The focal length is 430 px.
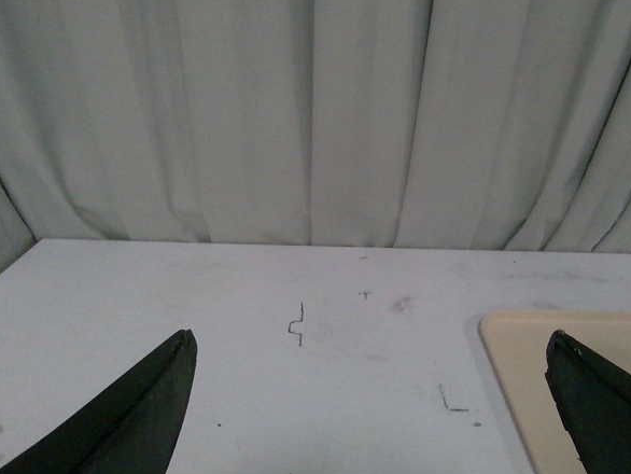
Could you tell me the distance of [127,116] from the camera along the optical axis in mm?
504

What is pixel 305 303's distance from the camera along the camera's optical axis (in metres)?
0.52

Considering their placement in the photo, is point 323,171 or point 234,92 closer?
point 234,92

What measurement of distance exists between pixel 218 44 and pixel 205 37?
0.048 ft

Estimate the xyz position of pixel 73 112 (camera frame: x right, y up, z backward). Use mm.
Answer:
(-290, 149, -519)

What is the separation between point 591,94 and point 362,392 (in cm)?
41.7

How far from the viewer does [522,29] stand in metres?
0.45

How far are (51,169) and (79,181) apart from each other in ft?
0.11

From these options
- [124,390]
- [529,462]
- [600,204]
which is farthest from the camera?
[600,204]

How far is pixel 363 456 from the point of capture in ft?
1.15

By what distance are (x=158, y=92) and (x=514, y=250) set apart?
52.5 cm

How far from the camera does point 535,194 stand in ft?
1.86

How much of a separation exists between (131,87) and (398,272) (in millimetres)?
395

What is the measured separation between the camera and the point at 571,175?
1.771ft

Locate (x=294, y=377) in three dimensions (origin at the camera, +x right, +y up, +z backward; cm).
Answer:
(-2.1, -13.8, -42.1)

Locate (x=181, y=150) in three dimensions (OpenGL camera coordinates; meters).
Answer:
(-0.167, 0.108, -0.540)

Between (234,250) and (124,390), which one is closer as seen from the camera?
(124,390)

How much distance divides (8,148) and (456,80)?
54.6 cm

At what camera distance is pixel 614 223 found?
0.59 meters

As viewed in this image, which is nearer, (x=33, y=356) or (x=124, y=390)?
(x=124, y=390)

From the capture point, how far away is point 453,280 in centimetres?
56.1

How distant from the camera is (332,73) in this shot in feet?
1.53

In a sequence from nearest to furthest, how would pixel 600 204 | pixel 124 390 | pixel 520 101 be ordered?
pixel 124 390
pixel 520 101
pixel 600 204
